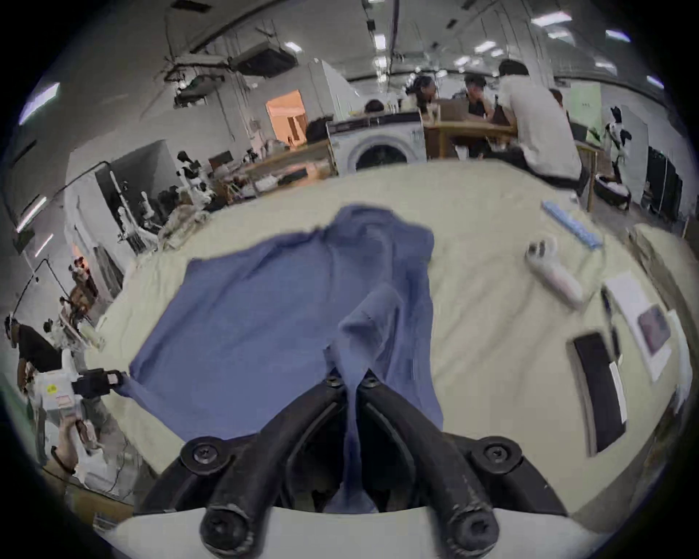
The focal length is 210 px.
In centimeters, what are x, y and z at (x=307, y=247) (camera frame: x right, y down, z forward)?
(-8.3, -6.4, 40.3)

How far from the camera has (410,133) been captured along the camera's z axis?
3.321 feet

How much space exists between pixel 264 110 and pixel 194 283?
22.393ft

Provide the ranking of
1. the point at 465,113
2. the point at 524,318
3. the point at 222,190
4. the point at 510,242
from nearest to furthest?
the point at 524,318, the point at 510,242, the point at 465,113, the point at 222,190

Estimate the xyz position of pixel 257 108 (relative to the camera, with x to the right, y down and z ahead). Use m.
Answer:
(-2.764, -5.119, 4.398)

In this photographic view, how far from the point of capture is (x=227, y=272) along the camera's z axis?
0.405 metres

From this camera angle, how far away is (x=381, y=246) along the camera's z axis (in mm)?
312

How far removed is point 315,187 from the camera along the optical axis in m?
0.832

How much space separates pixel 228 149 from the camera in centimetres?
448.5

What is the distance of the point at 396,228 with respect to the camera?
33.1 cm

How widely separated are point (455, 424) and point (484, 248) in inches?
10.97

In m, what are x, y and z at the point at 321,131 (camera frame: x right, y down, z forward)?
(-0.203, -1.082, 1.255)

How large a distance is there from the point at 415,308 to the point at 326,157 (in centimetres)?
148.0

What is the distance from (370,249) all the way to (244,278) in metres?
0.253

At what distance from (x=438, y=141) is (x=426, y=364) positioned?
1372 millimetres

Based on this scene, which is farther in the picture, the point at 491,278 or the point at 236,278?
the point at 236,278

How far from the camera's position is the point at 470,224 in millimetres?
360

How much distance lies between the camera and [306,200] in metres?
0.698

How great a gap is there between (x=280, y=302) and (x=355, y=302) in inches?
4.73

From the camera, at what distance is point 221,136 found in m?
4.165

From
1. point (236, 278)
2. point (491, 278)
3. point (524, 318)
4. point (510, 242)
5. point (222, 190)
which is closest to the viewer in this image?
point (524, 318)

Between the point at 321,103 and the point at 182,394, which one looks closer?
the point at 182,394

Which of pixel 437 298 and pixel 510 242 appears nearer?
pixel 437 298
